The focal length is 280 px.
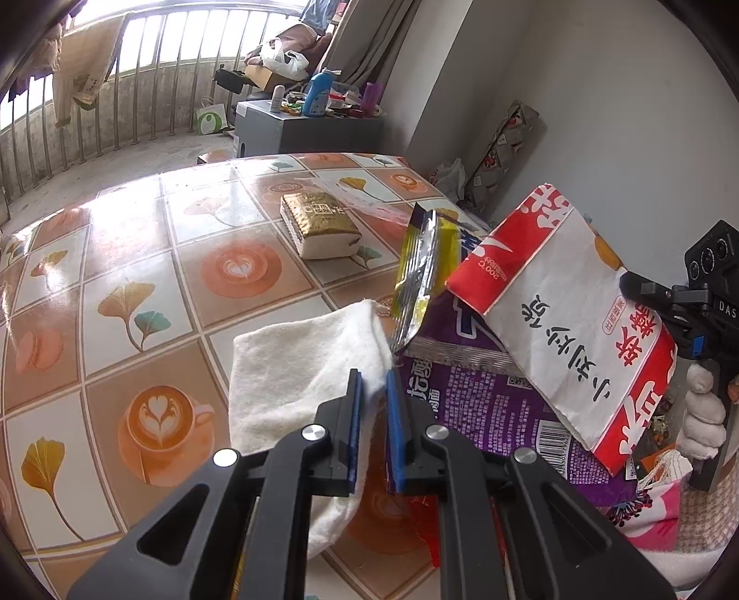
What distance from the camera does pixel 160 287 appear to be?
0.175 metres

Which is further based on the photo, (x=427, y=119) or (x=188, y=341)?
(x=427, y=119)

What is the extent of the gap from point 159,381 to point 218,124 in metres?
2.182

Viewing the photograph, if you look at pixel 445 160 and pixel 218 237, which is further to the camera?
pixel 445 160

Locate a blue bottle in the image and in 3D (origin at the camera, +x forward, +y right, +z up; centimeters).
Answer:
(318, 93), at (77.2, -18.2, 76.0)

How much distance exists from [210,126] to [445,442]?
2.283 metres

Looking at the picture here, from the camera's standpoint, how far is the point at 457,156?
1451 millimetres

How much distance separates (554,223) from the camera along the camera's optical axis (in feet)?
0.539

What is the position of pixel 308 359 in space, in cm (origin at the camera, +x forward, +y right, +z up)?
(16.3, -3.6, -2.9)

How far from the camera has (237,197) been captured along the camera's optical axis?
0.274 m

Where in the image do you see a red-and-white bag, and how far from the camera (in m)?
(568, 333), 0.146 m

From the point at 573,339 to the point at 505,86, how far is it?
1805 millimetres

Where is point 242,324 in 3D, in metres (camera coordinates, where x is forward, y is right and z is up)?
(0.181, -0.087, -0.010)

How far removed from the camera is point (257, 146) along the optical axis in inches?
34.98

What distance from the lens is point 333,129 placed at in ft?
3.082

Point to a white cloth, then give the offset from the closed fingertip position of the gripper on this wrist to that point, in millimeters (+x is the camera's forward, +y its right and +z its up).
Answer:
[305,369], offset (28, -37, 0)

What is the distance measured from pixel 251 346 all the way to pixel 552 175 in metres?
1.708

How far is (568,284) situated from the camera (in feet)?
0.499

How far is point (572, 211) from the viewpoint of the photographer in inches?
6.47

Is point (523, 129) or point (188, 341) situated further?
point (523, 129)

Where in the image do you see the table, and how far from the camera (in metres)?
(139,259), 0.183 metres
